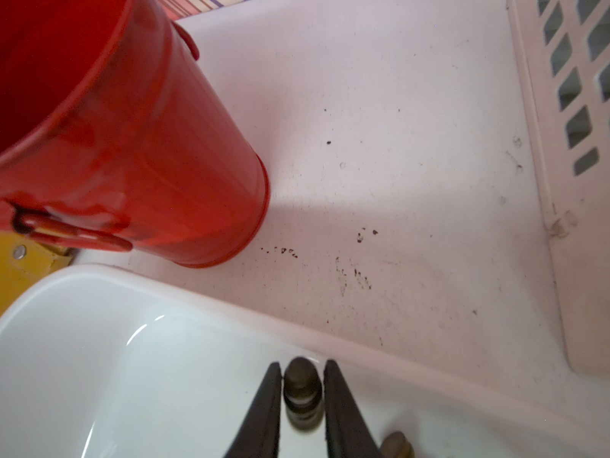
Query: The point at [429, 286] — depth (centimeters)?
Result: 14.1
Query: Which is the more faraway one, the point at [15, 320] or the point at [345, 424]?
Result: point at [15, 320]
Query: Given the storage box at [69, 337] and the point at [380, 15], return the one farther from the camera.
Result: point at [380, 15]
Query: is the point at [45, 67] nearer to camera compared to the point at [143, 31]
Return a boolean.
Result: false
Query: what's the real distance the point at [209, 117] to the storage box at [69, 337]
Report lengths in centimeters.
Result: 13.2
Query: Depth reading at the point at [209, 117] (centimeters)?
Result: 11.7
